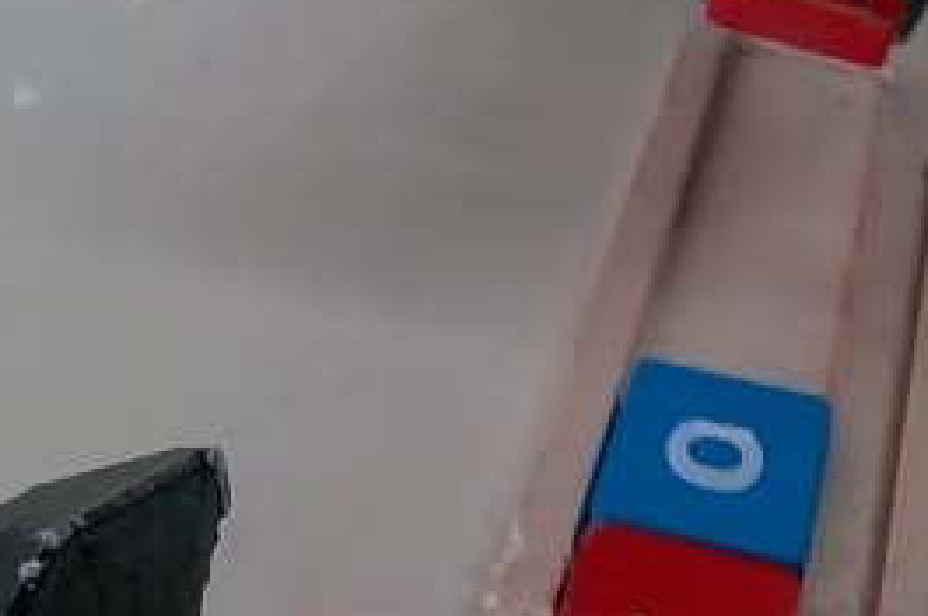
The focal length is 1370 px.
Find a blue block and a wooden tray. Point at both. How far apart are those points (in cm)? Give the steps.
Blue block: pixel (719, 456), depth ≈ 19.5 cm
Wooden tray: pixel (789, 239), depth ≈ 23.0 cm
Offset in the image plane ≈ 3.9 cm
Depth offset = 23.0 − 19.5 = 3.5 cm
Total distance = √(offset in the image plane² + depth offset²) = √(3.9² + 3.5²) = 5.2 cm
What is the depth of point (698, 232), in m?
0.23
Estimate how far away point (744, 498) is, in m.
0.19
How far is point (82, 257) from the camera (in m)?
0.22
